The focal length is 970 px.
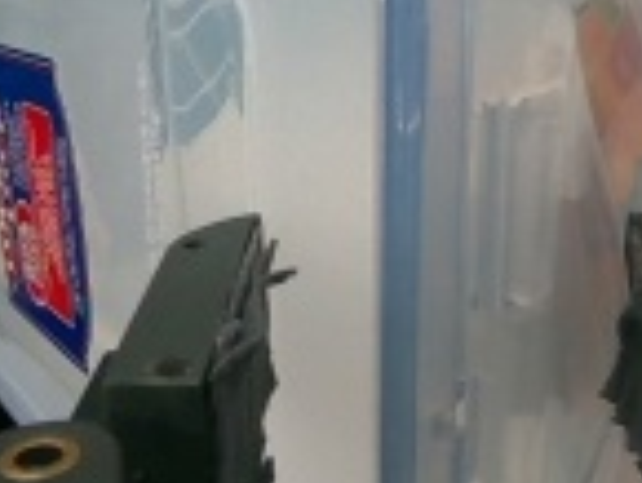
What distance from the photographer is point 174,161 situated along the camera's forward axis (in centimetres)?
16.4

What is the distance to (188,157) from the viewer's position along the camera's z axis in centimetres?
15.9

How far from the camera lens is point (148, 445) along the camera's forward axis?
0.073m

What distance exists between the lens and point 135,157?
0.583 ft

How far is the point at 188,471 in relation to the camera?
0.241ft

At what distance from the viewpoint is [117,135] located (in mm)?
182
